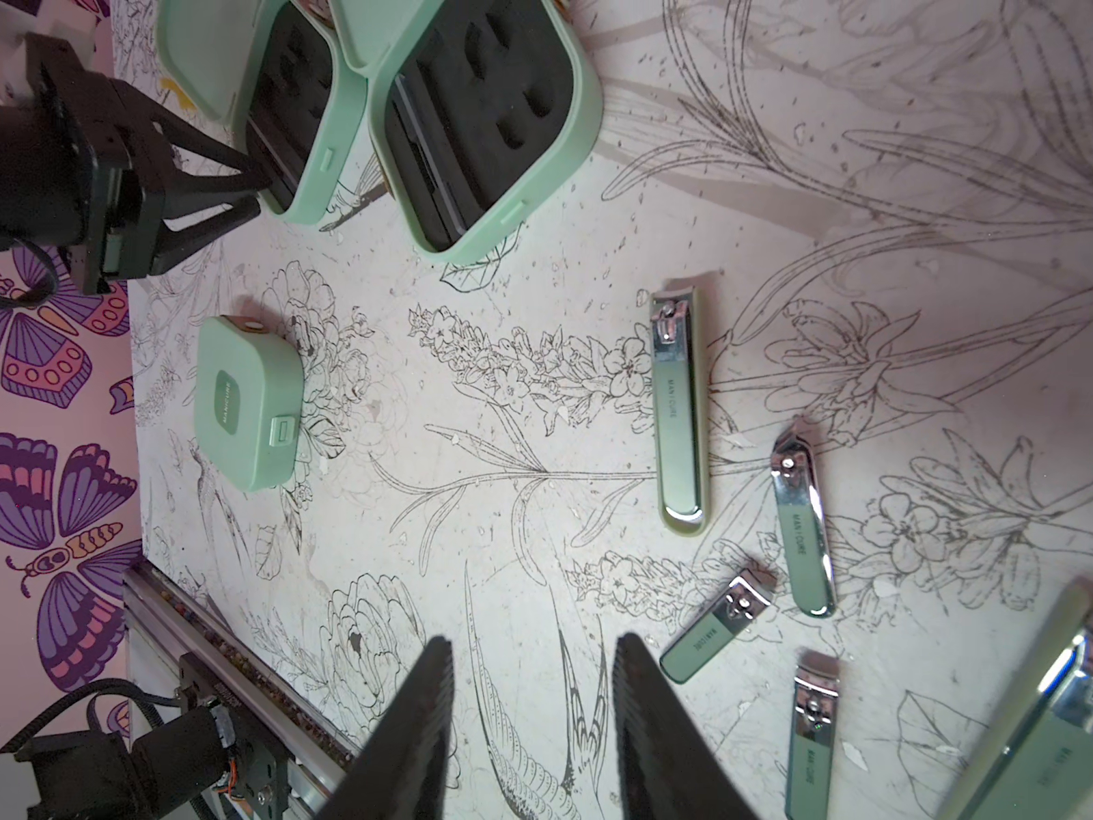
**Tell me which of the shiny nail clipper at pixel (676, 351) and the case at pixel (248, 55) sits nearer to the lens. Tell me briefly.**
Going with the shiny nail clipper.

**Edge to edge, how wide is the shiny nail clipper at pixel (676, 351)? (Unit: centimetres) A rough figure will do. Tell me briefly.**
roughly 2 cm

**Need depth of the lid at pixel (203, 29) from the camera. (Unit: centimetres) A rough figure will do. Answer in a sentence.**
That's 33 cm.

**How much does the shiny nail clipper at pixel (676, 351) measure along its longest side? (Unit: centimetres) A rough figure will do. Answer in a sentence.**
It measures roughly 9 cm.

